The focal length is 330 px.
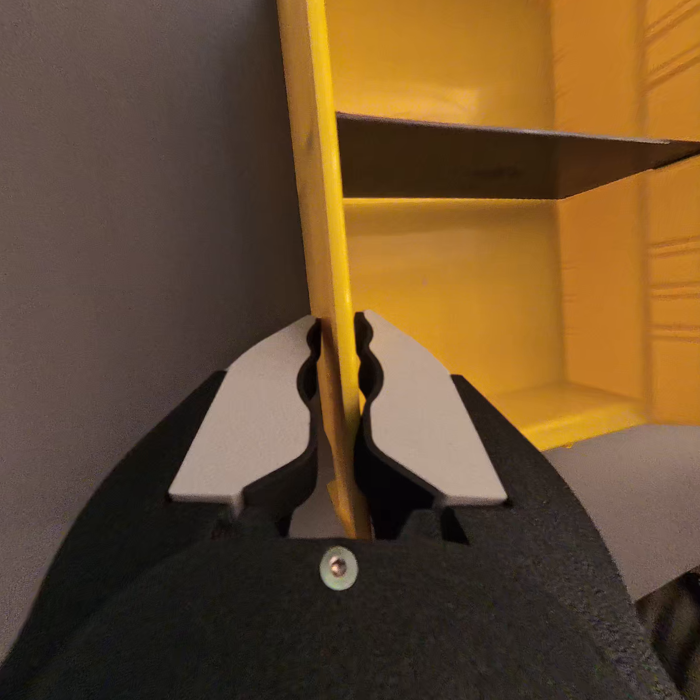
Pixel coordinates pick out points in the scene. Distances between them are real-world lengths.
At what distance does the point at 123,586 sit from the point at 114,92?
0.20m

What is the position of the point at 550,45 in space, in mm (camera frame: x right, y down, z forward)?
(132, -202, 212)

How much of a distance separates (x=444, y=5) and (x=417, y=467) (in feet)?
0.86

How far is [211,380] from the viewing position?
91 mm

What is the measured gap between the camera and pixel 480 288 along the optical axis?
0.21 m

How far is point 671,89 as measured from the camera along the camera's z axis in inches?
6.59

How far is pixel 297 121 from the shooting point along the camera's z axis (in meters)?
0.14

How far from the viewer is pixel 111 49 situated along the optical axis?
14.8 centimetres

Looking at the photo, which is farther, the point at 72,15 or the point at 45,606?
the point at 72,15

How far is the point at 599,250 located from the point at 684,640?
39.2 cm

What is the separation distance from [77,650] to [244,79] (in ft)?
0.72

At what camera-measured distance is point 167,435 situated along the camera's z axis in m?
0.07

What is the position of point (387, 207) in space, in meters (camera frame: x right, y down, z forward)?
(0.022, -0.084, 0.190)

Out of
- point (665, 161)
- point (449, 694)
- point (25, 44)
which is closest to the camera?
point (449, 694)

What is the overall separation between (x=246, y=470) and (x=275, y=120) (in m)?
0.18

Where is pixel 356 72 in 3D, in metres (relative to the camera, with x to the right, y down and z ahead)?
(0.003, -0.156, 0.178)

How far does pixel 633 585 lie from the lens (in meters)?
0.29

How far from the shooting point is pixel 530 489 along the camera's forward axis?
0.219ft

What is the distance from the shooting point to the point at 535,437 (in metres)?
0.18

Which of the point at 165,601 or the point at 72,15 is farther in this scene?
the point at 72,15

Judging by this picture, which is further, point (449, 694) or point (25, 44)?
point (25, 44)

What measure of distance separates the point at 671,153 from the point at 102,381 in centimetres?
30.0

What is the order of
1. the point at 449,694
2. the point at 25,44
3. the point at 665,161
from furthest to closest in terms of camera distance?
the point at 665,161, the point at 25,44, the point at 449,694
